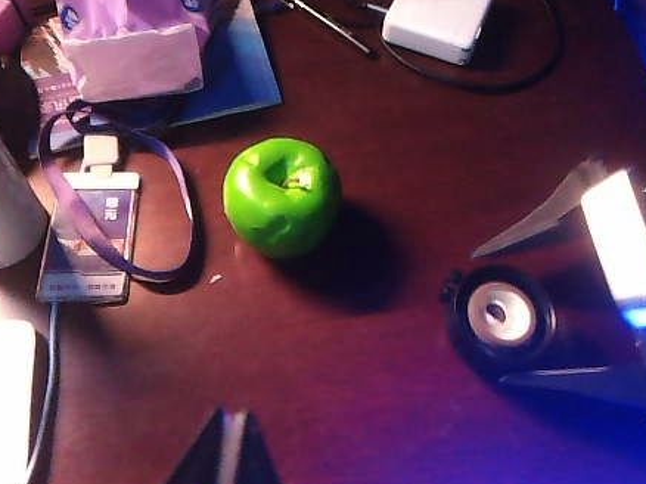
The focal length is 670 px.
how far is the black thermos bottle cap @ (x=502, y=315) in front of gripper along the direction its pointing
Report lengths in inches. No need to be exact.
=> 10in
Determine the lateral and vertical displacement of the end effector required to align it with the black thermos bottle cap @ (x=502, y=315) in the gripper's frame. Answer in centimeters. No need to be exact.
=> Right: 13cm and down: 21cm
